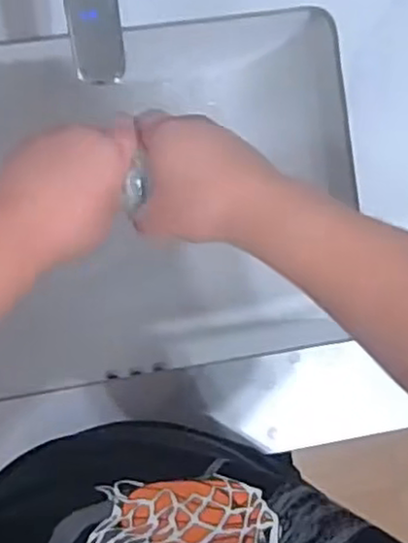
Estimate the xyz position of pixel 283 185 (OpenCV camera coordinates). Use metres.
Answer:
(0.048, -0.052, 0.420)

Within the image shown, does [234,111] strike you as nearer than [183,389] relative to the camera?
No

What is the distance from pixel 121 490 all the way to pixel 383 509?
1227 mm

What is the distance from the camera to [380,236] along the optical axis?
1.276 feet

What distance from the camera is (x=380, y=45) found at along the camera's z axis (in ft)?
2.069

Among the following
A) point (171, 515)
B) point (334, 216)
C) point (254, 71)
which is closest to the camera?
point (171, 515)

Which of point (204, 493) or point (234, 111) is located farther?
point (234, 111)

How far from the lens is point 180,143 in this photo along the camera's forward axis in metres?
0.452

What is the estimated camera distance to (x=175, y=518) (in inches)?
13.61

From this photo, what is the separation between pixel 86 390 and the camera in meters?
0.594

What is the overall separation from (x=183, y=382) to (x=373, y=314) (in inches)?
9.95

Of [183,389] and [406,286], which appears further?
[183,389]

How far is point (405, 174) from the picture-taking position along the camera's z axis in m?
0.635

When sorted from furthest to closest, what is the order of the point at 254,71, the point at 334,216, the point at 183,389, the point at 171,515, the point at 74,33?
the point at 254,71 → the point at 183,389 → the point at 74,33 → the point at 334,216 → the point at 171,515

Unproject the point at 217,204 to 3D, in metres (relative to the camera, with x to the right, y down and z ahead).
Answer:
(0.008, -0.042, 0.432)

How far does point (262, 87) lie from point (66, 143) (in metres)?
0.319

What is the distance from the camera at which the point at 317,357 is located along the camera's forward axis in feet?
2.082

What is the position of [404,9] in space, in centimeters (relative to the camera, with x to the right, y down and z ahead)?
(18.0, -23.6, 63.4)

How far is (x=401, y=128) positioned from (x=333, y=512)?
408mm

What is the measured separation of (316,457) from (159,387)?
100.9 centimetres

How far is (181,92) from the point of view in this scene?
726mm

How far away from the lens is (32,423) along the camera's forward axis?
588mm

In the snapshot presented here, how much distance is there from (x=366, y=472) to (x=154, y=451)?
1114 millimetres
